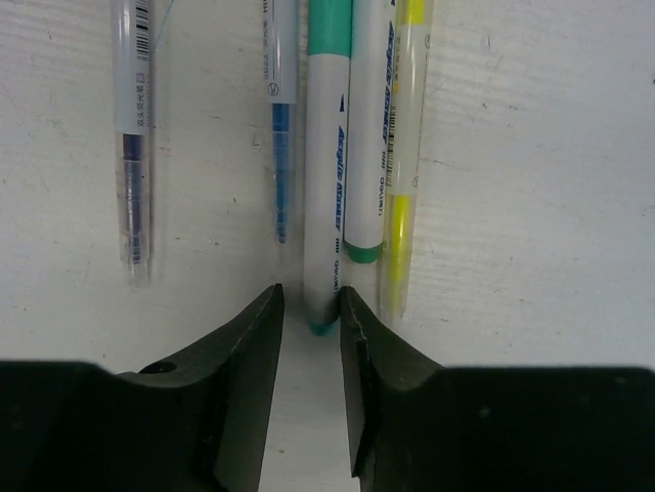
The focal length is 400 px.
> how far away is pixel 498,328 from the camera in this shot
15.3 cm
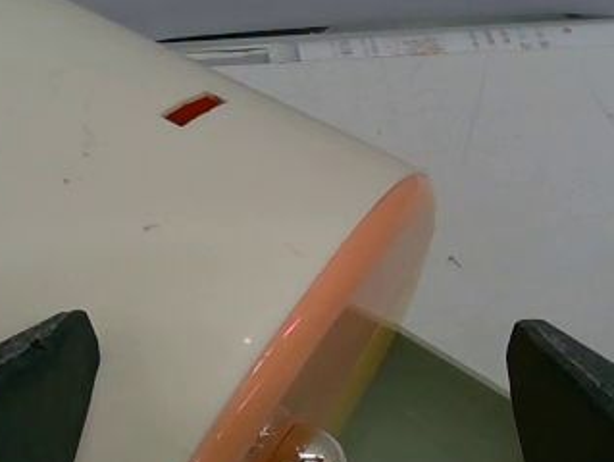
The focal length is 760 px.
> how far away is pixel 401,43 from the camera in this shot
55.9 cm
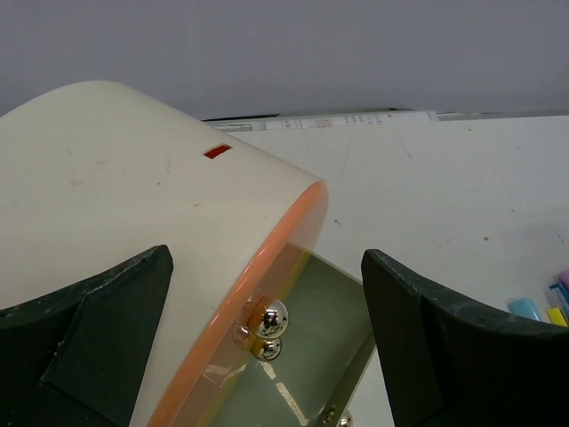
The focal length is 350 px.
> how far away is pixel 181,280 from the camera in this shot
14.8 cm
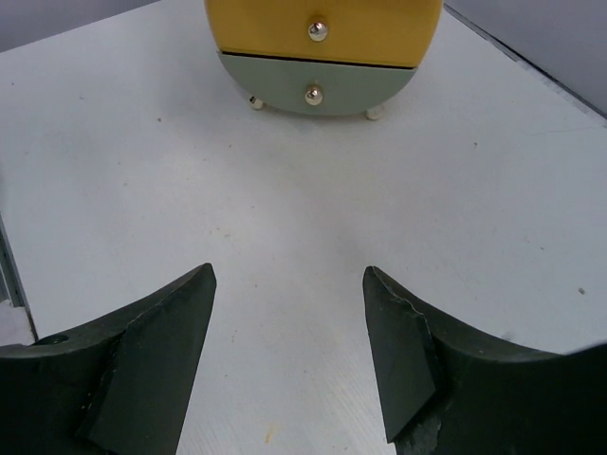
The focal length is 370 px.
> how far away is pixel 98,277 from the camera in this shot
38.0 cm
